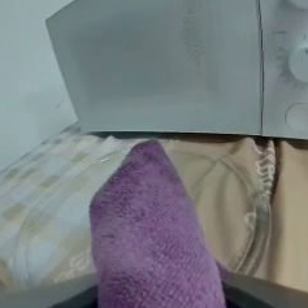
Q1. Estimate the distance from the camera to the purple cloth at [157, 260]. (in cm) Just the number.
A1. 6.5

Q2. How far apart, point to point, are the purple cloth at [157, 260] and pixel [30, 295] (cm)? Just the number.
A2. 5.3

Q3. Which object, pixel [245, 69] or pixel [226, 283], has more distance to the camera?
A3. pixel [245, 69]

Q4. Measured from the camera, is pixel [0, 160] farther than pixel [280, 164]?
A4. yes

